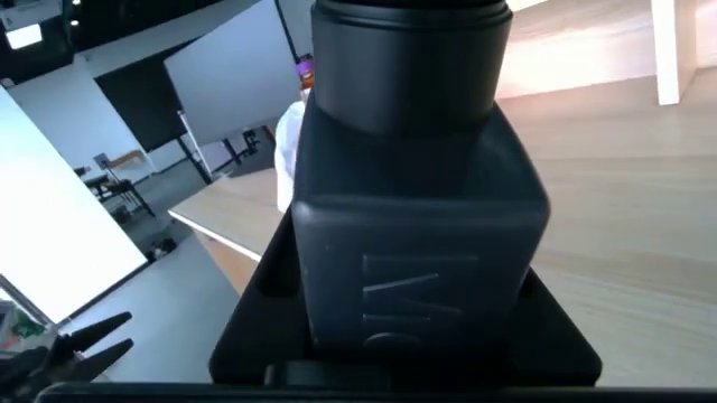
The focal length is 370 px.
Input: camera to pixel (666, 158) longer than camera to pixel (272, 327)? Yes or no?
Output: Yes.
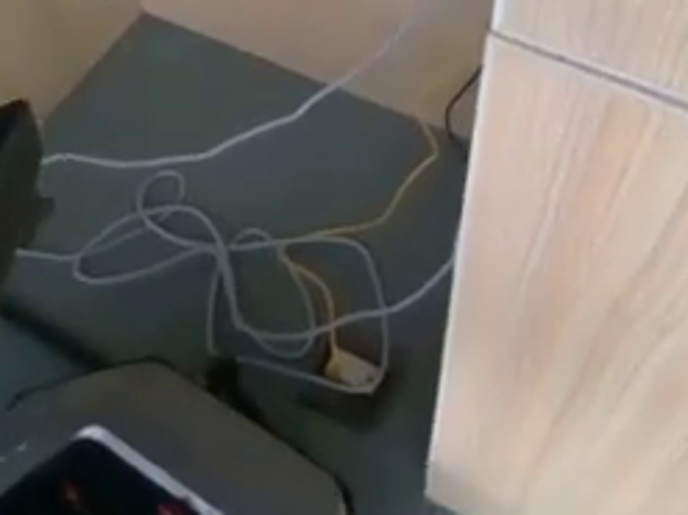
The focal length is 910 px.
Input: camera to pixel (98, 165) longer than camera to pixel (260, 488)? Yes or no?
Output: Yes.
